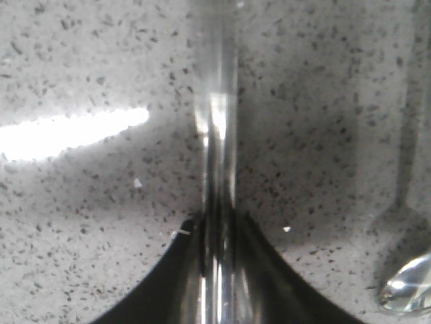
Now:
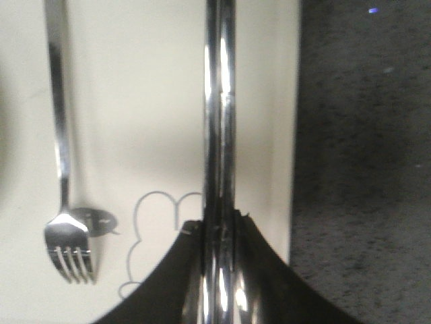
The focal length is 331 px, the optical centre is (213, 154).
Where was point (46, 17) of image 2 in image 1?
out of view
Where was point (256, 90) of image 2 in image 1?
out of view
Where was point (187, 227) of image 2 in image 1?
on the gripper
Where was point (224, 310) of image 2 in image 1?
moved
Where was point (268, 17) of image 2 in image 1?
out of view
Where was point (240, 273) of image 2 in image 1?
moved
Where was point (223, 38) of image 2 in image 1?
moved
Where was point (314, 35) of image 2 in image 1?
out of view
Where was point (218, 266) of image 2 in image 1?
moved
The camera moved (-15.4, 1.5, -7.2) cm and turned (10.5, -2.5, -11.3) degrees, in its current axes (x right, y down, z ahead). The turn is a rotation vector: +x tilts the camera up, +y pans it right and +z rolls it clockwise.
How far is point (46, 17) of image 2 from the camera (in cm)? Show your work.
Match in image 1: out of view, so can't triangulate
Estimated depth ≈ 17.5 cm
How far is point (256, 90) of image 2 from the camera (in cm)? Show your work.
Match in image 1: out of view, so can't triangulate
Estimated depth ≈ 17.9 cm
